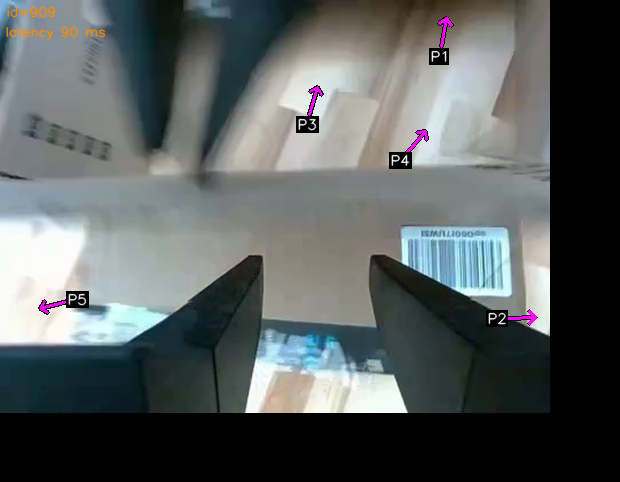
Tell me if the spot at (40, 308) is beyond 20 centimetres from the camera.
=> Yes
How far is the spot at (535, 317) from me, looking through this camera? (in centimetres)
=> 26.8 centimetres
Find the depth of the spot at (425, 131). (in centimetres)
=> 31.5 centimetres
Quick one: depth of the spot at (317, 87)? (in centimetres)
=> 34.5 centimetres
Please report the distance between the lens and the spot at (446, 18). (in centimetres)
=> 33.3 centimetres
